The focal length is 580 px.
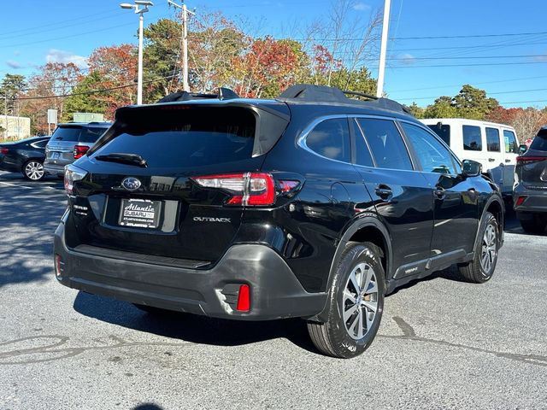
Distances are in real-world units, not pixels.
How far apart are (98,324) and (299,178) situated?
2289 mm

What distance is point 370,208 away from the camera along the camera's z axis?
13.8ft

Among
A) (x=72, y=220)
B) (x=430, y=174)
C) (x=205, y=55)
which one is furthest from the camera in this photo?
(x=205, y=55)

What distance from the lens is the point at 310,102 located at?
14.0 ft

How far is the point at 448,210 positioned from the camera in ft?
18.0

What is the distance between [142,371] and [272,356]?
36.2 inches

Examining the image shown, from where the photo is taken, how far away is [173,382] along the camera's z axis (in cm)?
366

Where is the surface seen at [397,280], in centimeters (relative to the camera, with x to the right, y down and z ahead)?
(102, 62, 475)

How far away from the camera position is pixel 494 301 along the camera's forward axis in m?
5.84

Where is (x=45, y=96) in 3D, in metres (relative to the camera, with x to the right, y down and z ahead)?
(-31.33, -14.87, 79.75)

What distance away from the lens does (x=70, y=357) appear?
4027 mm

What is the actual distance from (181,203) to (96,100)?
6800 cm

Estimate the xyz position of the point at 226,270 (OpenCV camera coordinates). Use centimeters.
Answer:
(-27, 39, 342)

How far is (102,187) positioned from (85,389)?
1.31m

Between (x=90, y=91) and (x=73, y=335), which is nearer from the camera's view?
(x=73, y=335)

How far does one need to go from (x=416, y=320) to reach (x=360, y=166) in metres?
1.63

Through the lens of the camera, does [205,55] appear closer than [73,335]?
No

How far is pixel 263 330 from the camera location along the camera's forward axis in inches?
187

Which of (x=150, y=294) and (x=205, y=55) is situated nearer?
(x=150, y=294)

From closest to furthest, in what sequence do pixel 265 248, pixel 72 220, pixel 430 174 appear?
pixel 265 248 < pixel 72 220 < pixel 430 174

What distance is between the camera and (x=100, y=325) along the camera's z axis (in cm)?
477

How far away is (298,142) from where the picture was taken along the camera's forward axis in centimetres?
384

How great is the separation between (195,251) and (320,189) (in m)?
0.90
